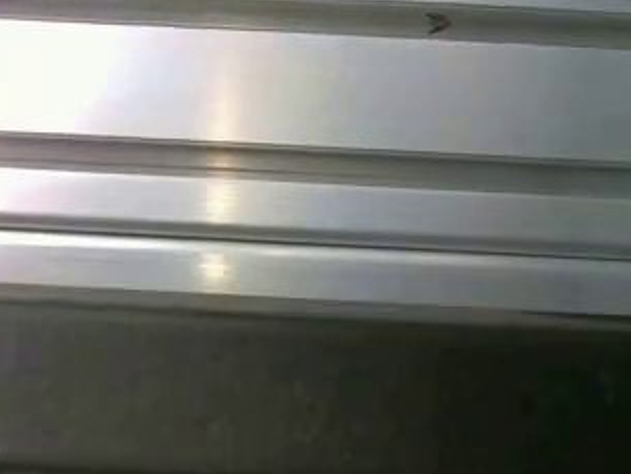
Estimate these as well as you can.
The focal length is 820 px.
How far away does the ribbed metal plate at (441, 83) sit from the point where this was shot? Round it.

22cm

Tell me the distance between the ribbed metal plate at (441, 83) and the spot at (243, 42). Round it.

5cm

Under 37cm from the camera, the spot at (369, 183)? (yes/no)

yes

